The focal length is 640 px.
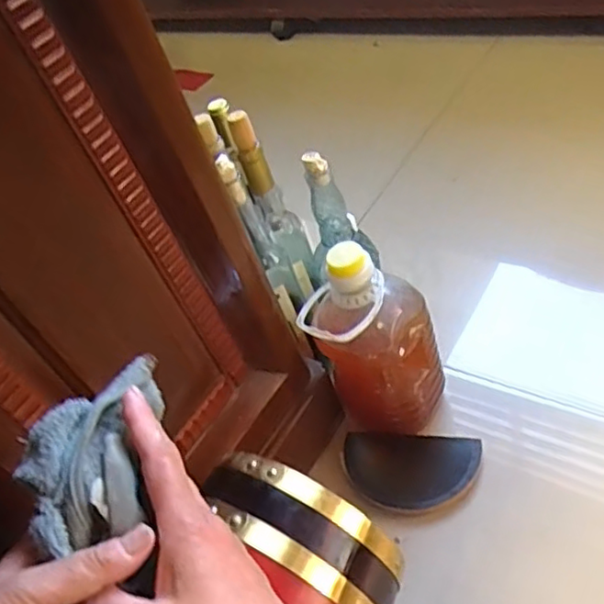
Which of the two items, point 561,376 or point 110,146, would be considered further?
point 561,376

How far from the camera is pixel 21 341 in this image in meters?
0.46

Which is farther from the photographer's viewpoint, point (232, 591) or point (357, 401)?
point (357, 401)

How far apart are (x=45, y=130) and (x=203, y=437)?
33.7cm

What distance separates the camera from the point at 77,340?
0.49 meters

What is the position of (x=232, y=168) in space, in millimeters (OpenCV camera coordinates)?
(-69, -133, 638)

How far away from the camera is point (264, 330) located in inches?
26.18

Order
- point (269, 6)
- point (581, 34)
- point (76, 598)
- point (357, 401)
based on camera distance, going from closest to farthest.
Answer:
point (76, 598)
point (357, 401)
point (581, 34)
point (269, 6)

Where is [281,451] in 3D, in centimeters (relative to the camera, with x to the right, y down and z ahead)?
(-2.3, 16.6, 71.1)

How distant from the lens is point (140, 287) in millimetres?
528

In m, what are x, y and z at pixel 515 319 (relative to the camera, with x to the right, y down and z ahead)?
(0.309, 0.026, 0.924)

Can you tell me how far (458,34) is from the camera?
138.9 cm

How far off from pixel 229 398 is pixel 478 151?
70.7cm

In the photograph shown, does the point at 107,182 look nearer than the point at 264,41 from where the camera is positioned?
Yes

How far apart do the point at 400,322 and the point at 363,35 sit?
1.07 meters

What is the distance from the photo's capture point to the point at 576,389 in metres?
0.87

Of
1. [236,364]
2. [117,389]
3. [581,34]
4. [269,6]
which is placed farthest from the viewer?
[269,6]

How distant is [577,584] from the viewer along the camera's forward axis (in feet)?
2.01

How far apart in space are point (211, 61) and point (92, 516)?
144.6cm

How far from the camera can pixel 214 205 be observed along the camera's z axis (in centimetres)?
56.0

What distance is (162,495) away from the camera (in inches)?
12.89

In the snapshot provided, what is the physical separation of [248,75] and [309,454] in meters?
1.09

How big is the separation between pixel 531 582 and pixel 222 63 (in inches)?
53.52
